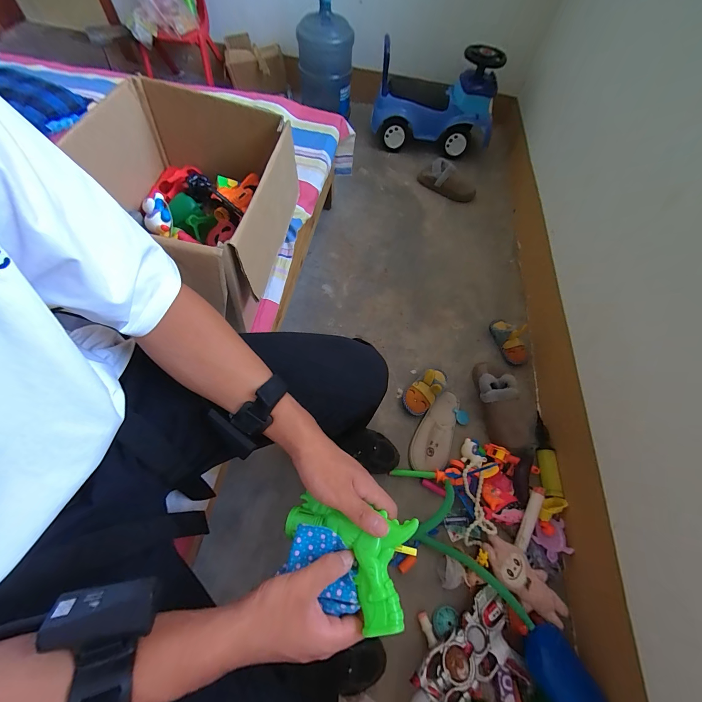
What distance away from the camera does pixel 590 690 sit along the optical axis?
552 mm

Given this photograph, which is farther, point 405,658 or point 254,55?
point 254,55

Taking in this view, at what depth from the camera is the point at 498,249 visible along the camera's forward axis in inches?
47.44

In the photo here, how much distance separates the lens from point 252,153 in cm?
57.5

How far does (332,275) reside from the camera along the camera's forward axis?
1.108 meters

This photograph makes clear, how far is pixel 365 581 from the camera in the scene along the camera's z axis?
0.280 meters

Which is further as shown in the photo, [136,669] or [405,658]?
[405,658]

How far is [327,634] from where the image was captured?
0.854ft

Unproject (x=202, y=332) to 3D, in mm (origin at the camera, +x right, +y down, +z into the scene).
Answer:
(-157, -20, 316)

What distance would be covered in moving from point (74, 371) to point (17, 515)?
127 mm

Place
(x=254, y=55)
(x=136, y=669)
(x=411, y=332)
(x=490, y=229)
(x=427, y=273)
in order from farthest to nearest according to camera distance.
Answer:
(x=254, y=55), (x=490, y=229), (x=427, y=273), (x=411, y=332), (x=136, y=669)

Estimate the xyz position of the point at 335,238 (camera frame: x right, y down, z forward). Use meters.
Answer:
(-0.063, -0.455, 1.207)

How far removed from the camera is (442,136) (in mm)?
1392

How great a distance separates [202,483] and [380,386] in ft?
0.945

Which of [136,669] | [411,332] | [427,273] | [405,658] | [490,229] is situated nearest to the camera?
[136,669]

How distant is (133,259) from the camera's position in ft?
0.882

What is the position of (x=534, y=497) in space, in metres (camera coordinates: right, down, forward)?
(0.458, 0.364, 0.746)

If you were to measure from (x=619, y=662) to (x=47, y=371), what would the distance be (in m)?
1.073

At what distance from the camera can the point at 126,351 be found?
381mm

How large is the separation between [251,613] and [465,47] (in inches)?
64.25

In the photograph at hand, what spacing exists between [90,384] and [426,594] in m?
0.796

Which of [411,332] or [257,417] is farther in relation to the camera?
[411,332]

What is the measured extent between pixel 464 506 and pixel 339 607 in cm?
58.5
